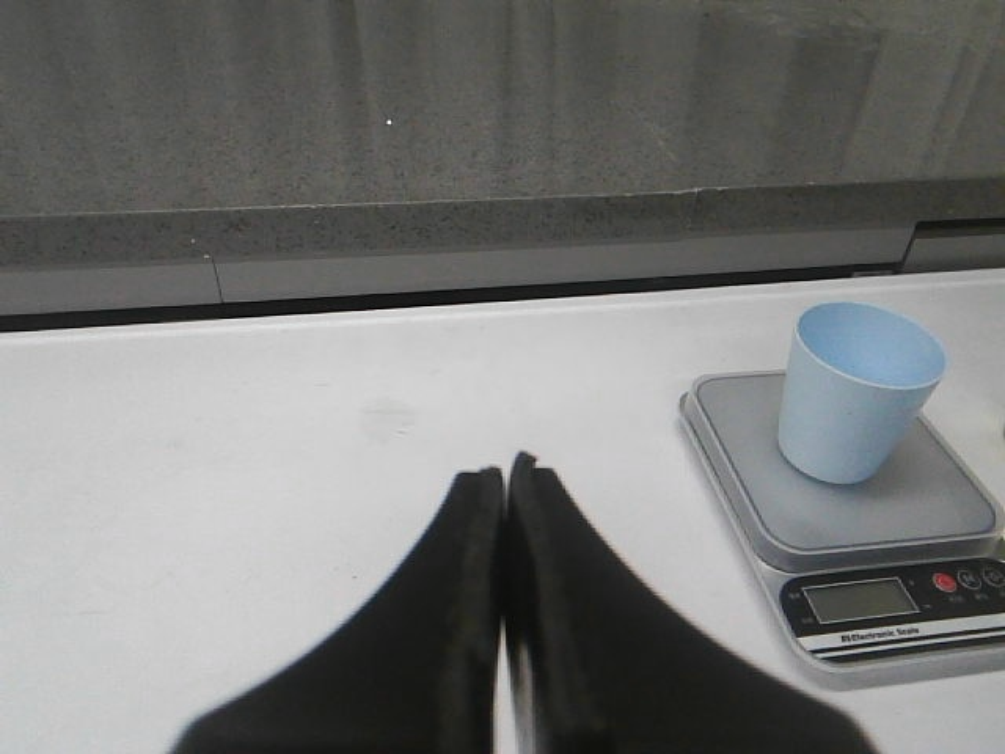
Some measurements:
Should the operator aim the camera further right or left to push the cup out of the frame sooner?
left
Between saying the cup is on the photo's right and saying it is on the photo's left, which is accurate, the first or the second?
the first
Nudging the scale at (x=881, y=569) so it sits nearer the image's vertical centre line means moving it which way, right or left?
left
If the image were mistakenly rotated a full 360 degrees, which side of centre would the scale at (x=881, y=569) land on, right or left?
right
